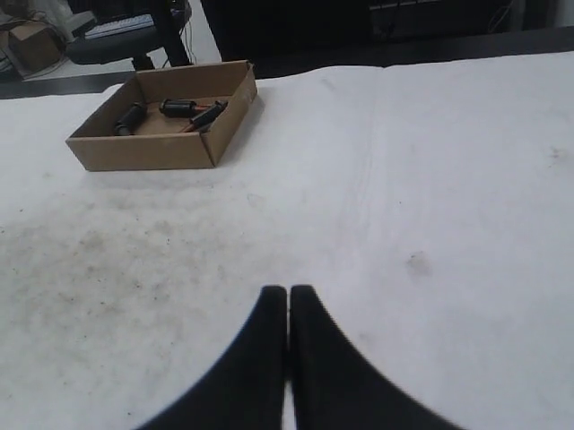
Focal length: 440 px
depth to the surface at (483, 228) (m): 0.297
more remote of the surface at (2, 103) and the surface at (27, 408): surface at (2, 103)
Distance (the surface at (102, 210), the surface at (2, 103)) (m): 0.384
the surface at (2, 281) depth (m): 0.351
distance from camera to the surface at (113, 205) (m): 0.400
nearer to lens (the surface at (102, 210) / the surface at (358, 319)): surface at (358, 319)
